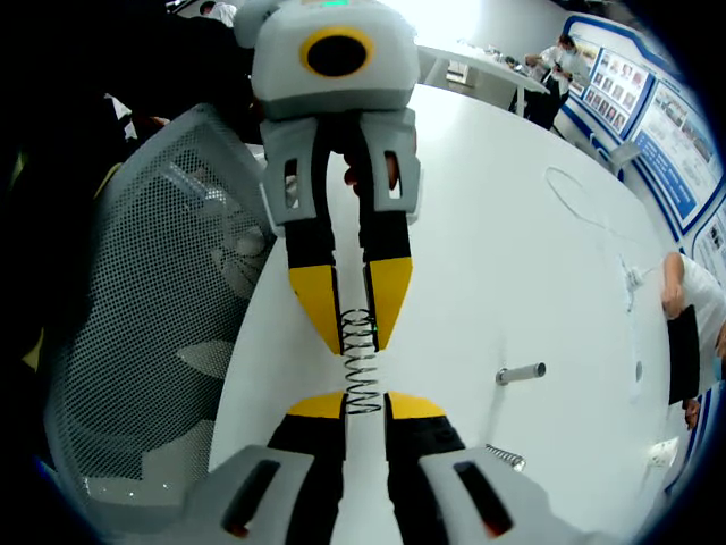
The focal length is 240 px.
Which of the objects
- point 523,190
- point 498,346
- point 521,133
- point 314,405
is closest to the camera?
point 314,405

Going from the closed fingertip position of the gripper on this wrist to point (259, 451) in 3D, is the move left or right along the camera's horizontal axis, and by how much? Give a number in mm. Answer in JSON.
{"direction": "left", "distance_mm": 35}

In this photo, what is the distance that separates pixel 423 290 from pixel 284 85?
20.1cm

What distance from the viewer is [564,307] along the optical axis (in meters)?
0.223

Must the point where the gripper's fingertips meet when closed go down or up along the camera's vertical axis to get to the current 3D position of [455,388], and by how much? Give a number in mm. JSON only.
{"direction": "down", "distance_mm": 34}

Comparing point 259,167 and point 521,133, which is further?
point 521,133

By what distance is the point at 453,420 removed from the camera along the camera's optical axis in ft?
0.568

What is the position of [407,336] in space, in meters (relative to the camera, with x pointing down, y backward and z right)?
(0.050, -0.206, 0.036)

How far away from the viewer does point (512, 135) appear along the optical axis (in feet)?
1.312

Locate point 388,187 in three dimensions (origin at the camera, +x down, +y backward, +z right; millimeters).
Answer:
(-45, -110, 10)

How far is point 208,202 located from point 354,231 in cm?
16.1

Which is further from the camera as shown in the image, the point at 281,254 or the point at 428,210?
the point at 428,210

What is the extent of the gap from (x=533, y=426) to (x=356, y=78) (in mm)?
309

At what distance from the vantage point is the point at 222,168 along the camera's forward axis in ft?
0.622

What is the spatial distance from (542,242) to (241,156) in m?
0.385

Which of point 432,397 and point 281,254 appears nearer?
point 432,397

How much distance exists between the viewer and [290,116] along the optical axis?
0.101m

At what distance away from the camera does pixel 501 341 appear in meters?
0.205

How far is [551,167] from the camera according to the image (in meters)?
0.361

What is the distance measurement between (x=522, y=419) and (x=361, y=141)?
268 millimetres

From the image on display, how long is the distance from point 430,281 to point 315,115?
0.179 m

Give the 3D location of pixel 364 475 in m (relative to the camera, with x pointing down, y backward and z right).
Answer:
(0.163, -0.151, -0.002)

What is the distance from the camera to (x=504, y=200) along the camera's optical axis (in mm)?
292

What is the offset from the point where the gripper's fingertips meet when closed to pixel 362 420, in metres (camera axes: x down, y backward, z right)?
(0.054, -0.048, -0.008)

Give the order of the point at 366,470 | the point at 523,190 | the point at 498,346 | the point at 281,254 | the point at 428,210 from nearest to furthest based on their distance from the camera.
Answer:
the point at 366,470
the point at 498,346
the point at 281,254
the point at 428,210
the point at 523,190

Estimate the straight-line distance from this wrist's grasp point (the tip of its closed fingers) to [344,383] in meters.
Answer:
0.070

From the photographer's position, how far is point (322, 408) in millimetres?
85
